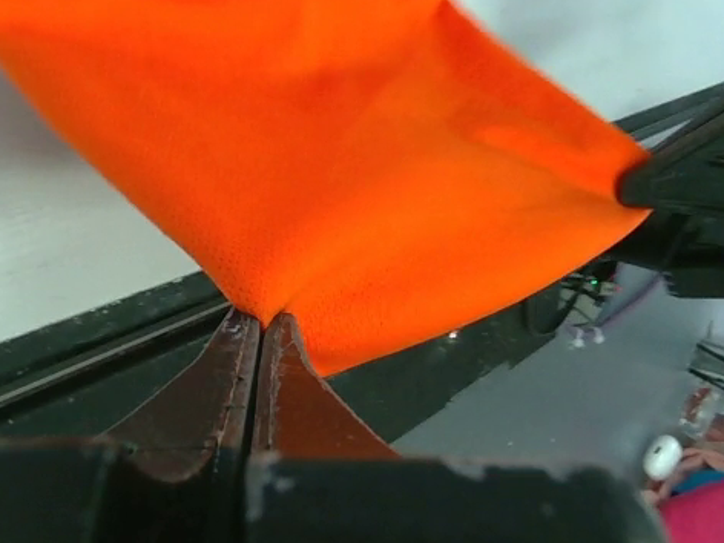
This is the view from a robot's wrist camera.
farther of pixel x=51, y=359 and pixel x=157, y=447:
pixel x=51, y=359
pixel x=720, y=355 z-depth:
31.3in
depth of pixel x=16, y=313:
9.8in
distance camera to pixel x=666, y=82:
22.6in
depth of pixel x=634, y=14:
20.1in
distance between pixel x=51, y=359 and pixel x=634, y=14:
18.5in
